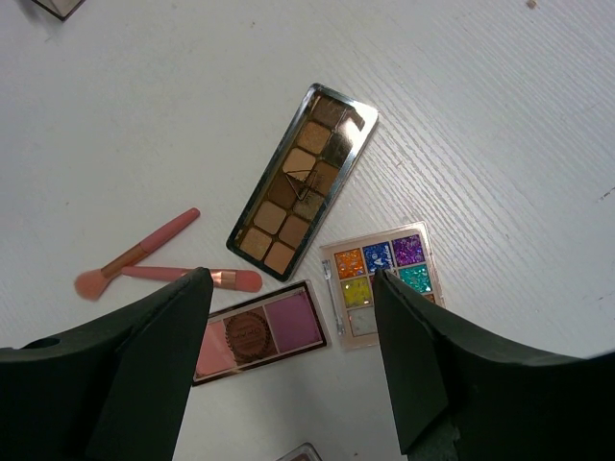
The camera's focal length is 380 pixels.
the brown palette @ (303, 182) length:
13.1 centimetres.
Euclidean the multicolour palette @ (356, 292)–the brown palette @ (303, 182):
8.2 centimetres.
width of the brown palette @ (303, 182) in scene:
5.3 centimetres.
the pink palette @ (258, 343) z distance from camera:
25.9 centimetres.
